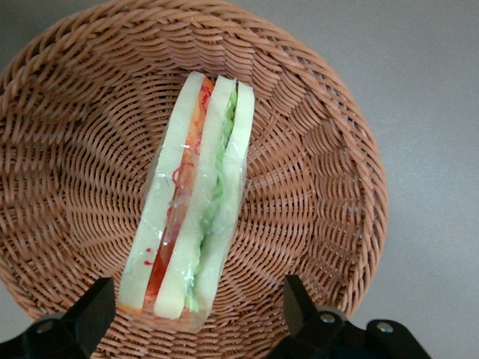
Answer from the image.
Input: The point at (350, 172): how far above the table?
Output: 5.0 cm
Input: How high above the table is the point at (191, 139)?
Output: 7.4 cm
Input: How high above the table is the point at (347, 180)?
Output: 4.6 cm
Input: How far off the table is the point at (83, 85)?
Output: 2.7 cm
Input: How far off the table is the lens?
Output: 24.1 cm
